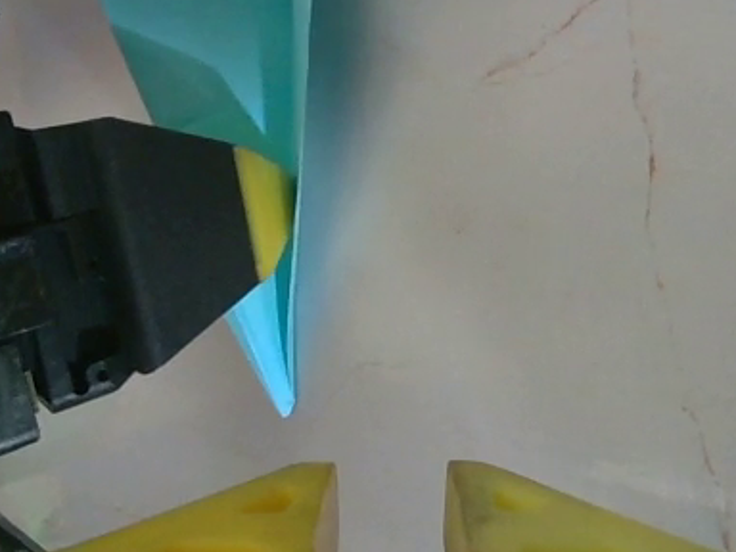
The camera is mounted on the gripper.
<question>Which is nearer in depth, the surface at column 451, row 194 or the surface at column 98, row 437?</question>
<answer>The nearer one is the surface at column 451, row 194.</answer>
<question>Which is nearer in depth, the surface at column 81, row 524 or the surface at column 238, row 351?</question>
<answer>The nearer one is the surface at column 238, row 351.</answer>
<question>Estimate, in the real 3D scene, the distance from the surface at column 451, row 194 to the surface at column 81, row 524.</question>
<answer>Roughly 0.32 meters in a straight line.</answer>
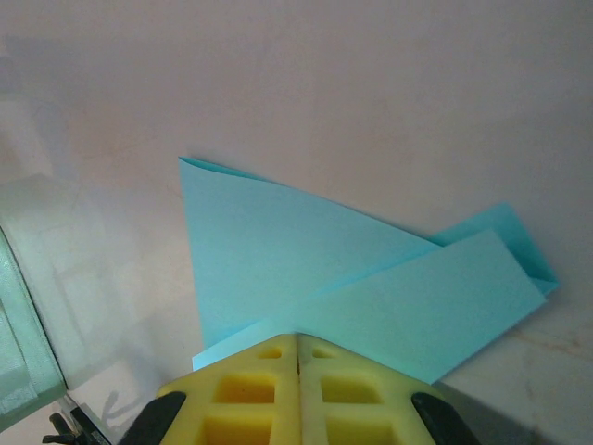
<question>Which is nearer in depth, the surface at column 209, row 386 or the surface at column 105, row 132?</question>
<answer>The nearer one is the surface at column 209, row 386.</answer>
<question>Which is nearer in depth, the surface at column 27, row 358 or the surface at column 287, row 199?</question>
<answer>The nearer one is the surface at column 287, row 199.</answer>
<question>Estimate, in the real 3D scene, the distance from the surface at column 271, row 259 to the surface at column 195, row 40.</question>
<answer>Roughly 0.05 meters in a straight line.</answer>
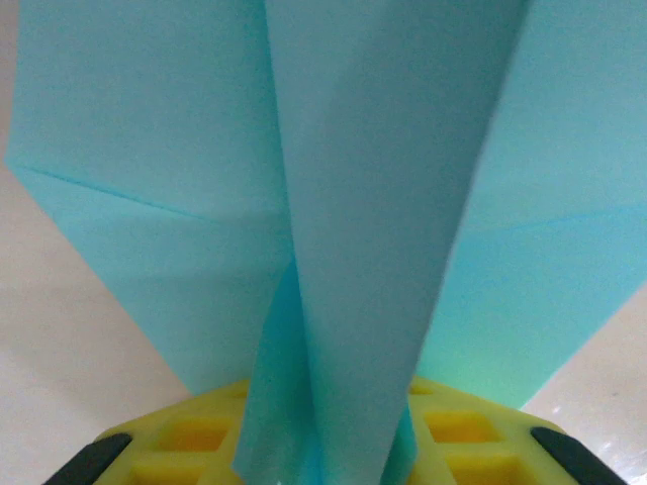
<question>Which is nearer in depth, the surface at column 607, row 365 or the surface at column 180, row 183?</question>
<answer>The nearer one is the surface at column 180, row 183.</answer>
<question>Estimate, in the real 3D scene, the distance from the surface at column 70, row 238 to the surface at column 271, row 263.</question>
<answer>Roughly 0.04 meters in a straight line.</answer>
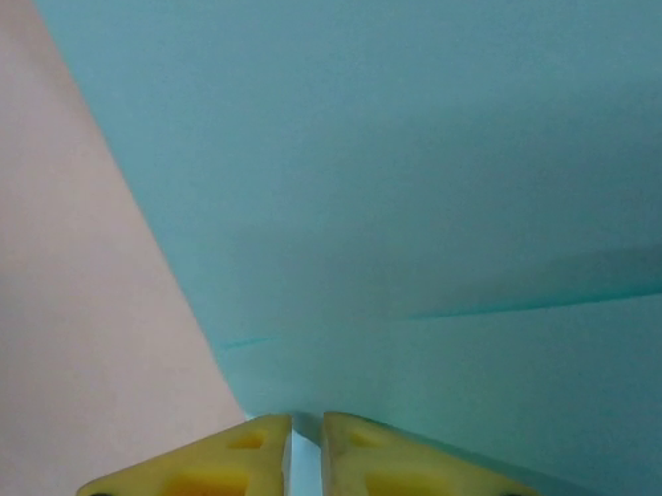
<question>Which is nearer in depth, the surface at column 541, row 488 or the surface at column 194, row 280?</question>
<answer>The nearer one is the surface at column 541, row 488.</answer>
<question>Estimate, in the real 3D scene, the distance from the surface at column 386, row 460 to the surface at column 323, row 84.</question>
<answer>Roughly 0.05 meters in a straight line.</answer>
